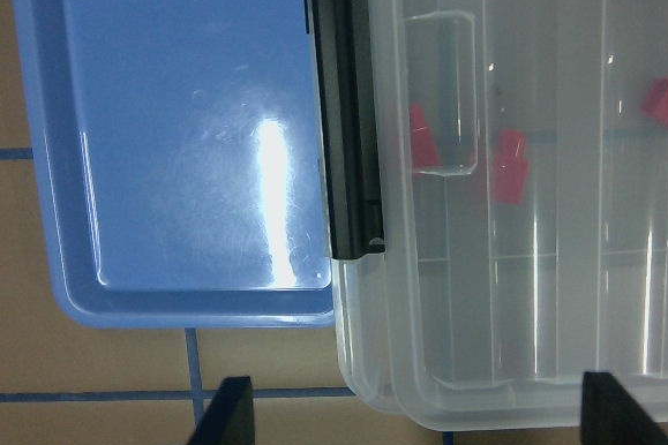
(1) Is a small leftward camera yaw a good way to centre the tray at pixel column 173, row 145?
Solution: yes
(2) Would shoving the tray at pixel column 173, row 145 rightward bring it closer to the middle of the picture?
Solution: yes
